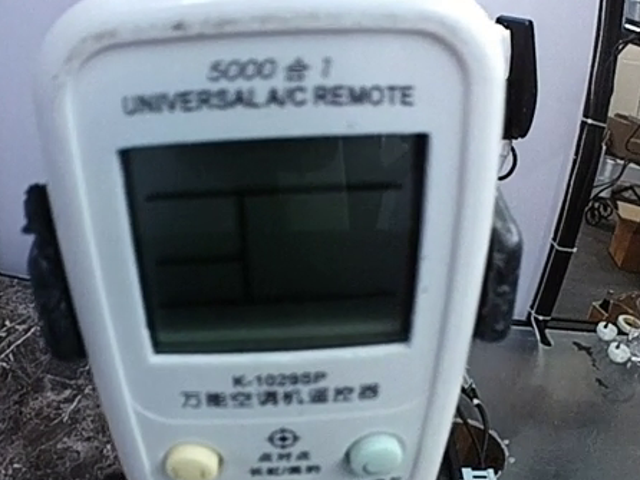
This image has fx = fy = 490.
Operator: Can you tell if the point at (590,73) is more than 51 inches away from the camera? Return JSON.
Robot: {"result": false}
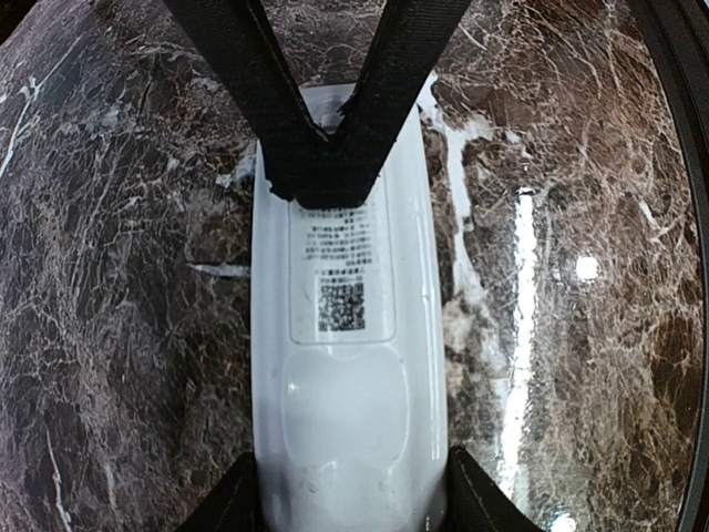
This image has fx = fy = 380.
Operator: Can you tell if the point at (214,159) is more than 2.7 inches away from the camera? Return JSON.
Robot: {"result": true}
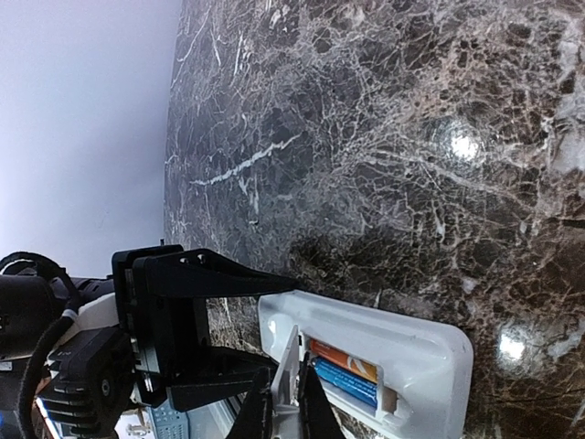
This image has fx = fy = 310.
Operator: Can you tell if the point at (407,307) is more than 6 inches away from the camera? Return JSON.
Robot: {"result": false}
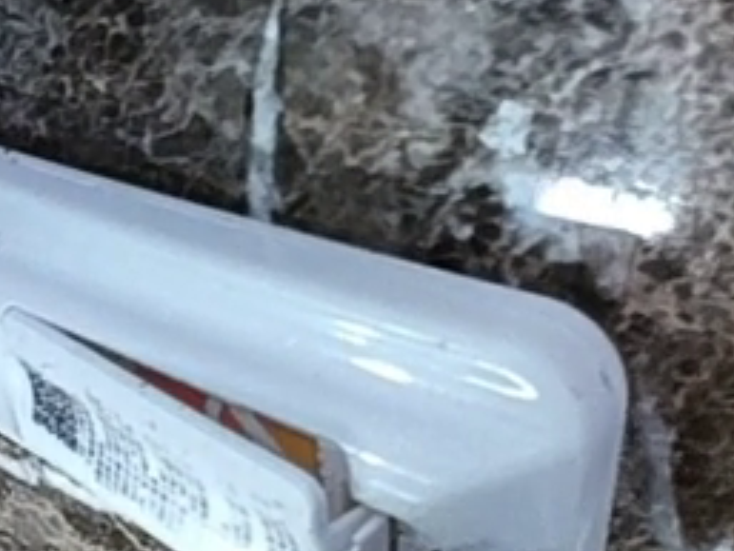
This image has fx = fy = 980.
Operator: Can you tell if the point at (666,292) is more than 2 inches away from the camera? Return JSON.
Robot: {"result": true}
